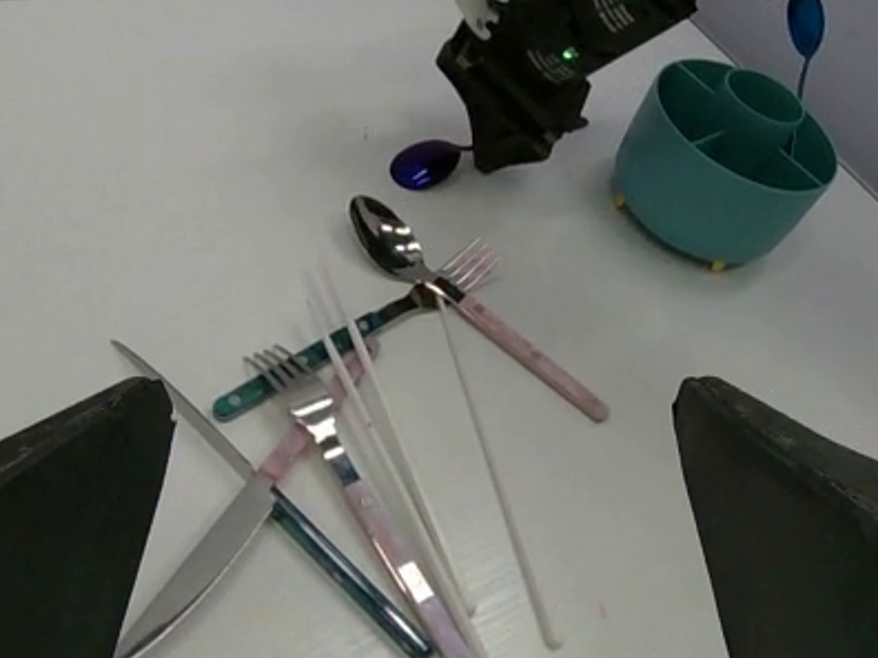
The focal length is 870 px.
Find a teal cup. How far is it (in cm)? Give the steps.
Position in the image: (726, 165)
Edge pixels: (634, 113), (804, 214)
Size in pixels = sqrt((804 - 634)^2 + (214 - 113)^2) = 198 px
Physical size: about 13.9 cm
Distance from the camera = focal length * physical size / size in pixels = 870 * 13.9 / 198 = 61.1 cm
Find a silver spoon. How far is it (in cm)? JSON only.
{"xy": [386, 231], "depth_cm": 55.3}
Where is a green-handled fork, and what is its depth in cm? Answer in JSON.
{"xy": [244, 397], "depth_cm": 46.1}
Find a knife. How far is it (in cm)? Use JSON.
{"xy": [220, 552], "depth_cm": 40.3}
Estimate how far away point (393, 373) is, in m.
0.510
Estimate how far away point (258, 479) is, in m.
0.428
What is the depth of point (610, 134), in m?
0.742
